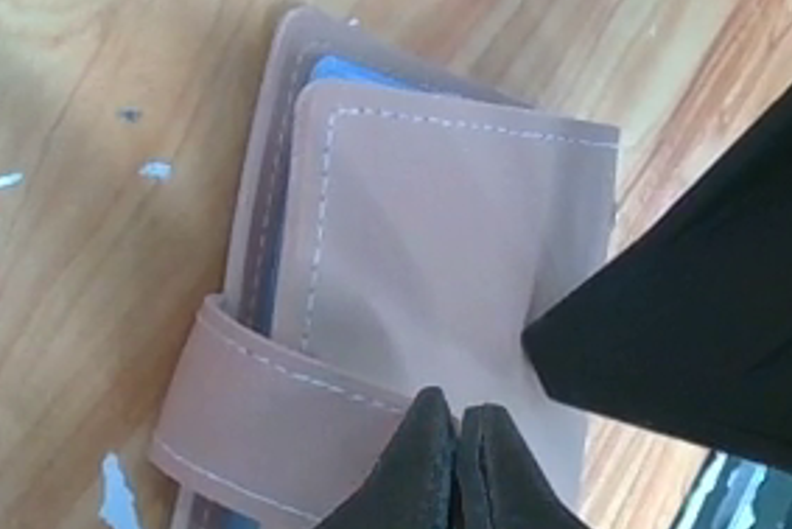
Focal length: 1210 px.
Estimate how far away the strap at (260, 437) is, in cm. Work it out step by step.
True span ≈ 2.2 cm
Opposite edges: (224, 505), (303, 357)
Apparent span = √((303 - 224)² + (505 - 357)²) = 168 px
Depth = focal length · true span / apparent span = 1210 · 2.2 / 168 = 15.8 cm
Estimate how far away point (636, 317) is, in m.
0.17
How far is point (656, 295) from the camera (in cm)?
17.0
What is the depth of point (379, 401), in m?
0.16
